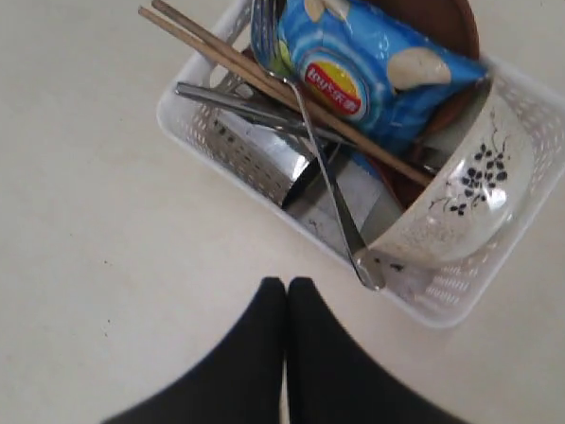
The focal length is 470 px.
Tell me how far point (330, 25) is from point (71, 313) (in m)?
0.284

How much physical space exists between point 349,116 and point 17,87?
295mm

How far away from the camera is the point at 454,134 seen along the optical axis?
303 mm

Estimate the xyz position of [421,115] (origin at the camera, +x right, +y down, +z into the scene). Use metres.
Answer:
(0.085, -0.059, 0.286)

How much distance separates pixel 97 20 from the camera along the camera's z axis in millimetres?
403

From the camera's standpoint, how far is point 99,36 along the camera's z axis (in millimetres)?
400

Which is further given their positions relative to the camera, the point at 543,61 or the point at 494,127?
the point at 543,61

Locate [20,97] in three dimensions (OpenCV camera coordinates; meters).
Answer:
(-0.226, -0.099, 0.399)

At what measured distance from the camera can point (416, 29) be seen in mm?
257

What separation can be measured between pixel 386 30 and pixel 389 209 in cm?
13.5

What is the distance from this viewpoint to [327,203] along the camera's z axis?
352 millimetres

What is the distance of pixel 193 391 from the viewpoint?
6.7 cm

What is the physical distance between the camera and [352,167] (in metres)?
0.352

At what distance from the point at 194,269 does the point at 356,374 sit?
0.967ft

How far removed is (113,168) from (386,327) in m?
0.246

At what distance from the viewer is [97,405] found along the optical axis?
0.350 m

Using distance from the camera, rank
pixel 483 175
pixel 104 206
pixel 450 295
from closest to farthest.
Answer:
pixel 483 175 → pixel 450 295 → pixel 104 206

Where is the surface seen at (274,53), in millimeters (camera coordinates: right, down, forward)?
(-5, -106, 308)

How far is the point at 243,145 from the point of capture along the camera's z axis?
30.8cm

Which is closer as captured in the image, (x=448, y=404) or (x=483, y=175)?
(x=483, y=175)

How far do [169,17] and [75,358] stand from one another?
0.844ft

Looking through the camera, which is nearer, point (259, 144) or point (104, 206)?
point (259, 144)

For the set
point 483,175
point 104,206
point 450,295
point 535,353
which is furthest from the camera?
point 104,206
